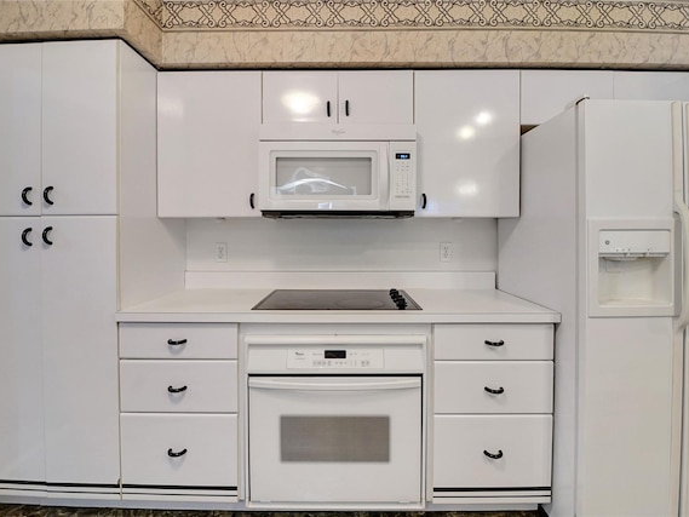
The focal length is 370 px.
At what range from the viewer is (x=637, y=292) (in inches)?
52.1

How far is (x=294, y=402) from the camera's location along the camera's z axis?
152 cm

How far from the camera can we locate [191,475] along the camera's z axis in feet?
5.09

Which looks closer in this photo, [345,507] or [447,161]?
[345,507]

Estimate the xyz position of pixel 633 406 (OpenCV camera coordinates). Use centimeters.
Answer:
(104, 53, 129)

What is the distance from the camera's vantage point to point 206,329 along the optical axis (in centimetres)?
153

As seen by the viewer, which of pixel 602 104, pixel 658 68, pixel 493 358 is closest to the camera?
pixel 602 104

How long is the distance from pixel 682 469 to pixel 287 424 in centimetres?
149

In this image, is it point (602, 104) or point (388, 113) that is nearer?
point (602, 104)

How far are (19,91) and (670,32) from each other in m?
2.99

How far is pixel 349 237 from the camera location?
215 centimetres

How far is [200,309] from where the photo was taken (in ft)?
5.22

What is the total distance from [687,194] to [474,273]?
3.33 feet

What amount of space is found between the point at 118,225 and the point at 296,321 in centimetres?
84

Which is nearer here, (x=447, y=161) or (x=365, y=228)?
(x=447, y=161)

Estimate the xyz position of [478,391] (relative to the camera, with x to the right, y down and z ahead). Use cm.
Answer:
(56, 55, 150)

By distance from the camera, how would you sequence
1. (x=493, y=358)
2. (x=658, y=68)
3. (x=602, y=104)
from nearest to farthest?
1. (x=602, y=104)
2. (x=493, y=358)
3. (x=658, y=68)

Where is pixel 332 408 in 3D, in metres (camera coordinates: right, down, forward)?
(-0.05, 0.61, 1.51)

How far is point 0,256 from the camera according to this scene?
1.60m

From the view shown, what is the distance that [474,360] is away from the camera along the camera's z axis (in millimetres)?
1498

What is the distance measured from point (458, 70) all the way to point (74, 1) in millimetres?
1679

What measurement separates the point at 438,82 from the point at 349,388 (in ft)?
4.90

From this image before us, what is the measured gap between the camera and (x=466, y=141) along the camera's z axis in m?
1.81
